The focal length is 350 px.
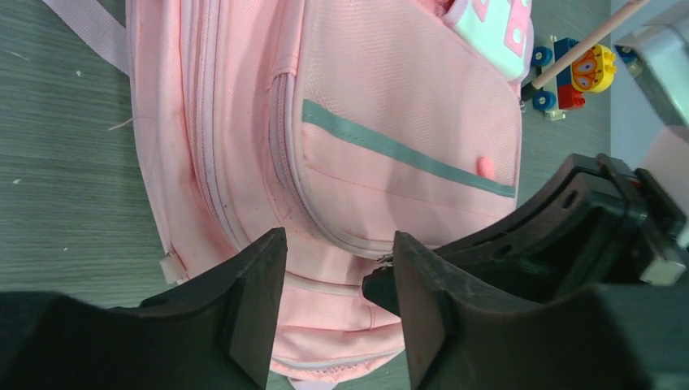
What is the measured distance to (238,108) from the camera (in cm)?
16.2

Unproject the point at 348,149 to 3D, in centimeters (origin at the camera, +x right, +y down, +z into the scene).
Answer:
(0.2, -2.4, 18.4)

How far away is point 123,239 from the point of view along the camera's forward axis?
22.4cm

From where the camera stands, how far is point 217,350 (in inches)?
2.65

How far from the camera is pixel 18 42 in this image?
0.199m

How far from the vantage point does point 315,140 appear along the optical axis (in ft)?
0.557

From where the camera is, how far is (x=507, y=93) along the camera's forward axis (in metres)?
0.282

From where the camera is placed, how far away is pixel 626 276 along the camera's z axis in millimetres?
118

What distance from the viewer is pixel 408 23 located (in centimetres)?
21.0

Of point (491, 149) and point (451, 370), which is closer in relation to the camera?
point (451, 370)

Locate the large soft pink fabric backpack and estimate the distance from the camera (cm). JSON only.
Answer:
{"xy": [389, 106], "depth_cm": 20.4}

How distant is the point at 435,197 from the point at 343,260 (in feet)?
0.235

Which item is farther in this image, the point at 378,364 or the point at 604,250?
the point at 378,364

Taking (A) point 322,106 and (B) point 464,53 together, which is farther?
(B) point 464,53

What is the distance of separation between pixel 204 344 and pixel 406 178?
0.543 ft

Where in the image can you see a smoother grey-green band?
(407, 153)

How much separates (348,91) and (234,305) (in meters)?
0.137

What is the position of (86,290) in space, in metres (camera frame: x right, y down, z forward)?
(-0.158, 0.058, 0.213)

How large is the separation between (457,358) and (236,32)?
156mm
